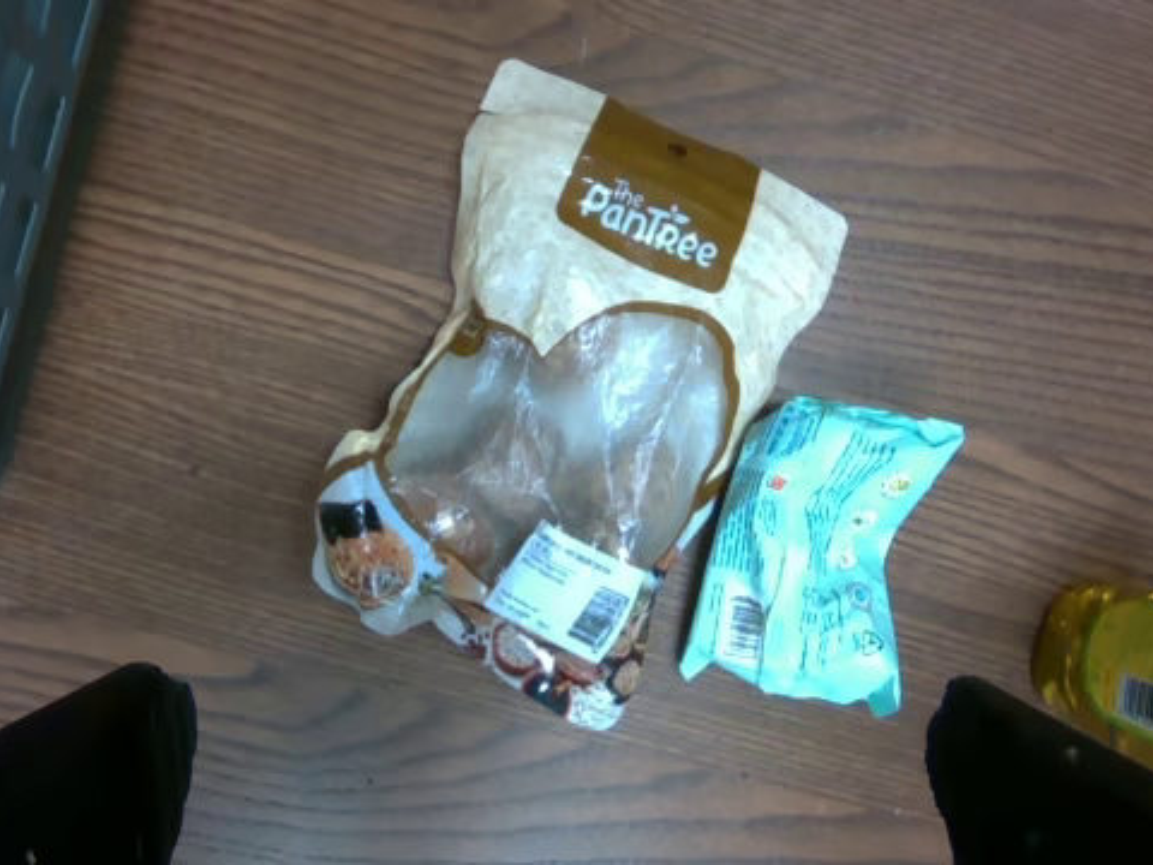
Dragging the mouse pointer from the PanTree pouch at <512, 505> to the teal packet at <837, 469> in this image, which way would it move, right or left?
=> right
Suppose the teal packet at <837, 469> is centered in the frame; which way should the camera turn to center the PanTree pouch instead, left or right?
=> left
